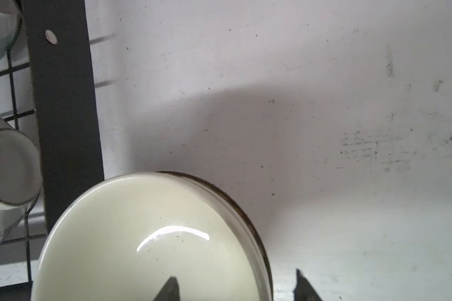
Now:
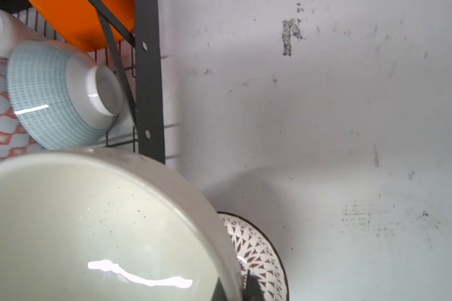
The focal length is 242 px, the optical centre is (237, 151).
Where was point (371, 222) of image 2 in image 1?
[379, 153]
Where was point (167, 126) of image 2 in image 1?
[95, 41]
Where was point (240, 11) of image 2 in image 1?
out of view
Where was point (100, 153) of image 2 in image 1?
moved
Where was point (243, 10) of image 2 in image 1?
out of view
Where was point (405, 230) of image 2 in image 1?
[424, 161]
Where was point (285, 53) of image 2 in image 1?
out of view
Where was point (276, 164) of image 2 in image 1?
[250, 82]
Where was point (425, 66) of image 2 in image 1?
out of view
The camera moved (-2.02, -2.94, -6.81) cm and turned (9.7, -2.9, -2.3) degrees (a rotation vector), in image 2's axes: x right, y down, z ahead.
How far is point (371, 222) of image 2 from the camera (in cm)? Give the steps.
Match in image 1: (379, 153)
Lens distortion: small
With the camera's turn undone = (379, 153) rotated by (-9.7, 2.9, 2.3) degrees = (398, 201)
Parallax in x = 398 - 371 = 27 px
Pixels from centre = 398 - 237 = 161 px
Depth = (focal length × move right - pixels from centre × move ahead) / parallax = (242 × (-2.02) - 161 × (-6.81)) / 27 = (-488.84 - (-1096.41)) / 27 = 607.57 / 27 = 22.5 cm
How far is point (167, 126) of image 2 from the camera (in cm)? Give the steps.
Match in image 1: (95, 41)
Lens distortion: small, but non-square pixels can throw off triangulation
Estimated depth ≈ 29.6 cm
